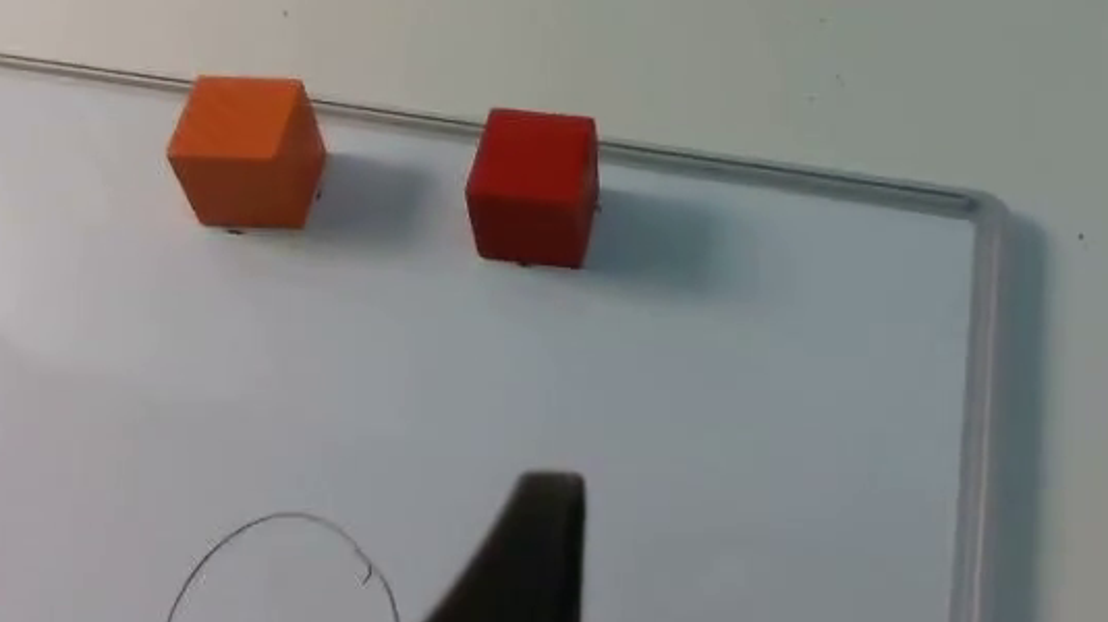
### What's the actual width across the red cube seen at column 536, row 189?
2.4in

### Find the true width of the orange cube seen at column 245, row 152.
2.9in

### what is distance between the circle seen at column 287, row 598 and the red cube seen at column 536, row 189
7.4in

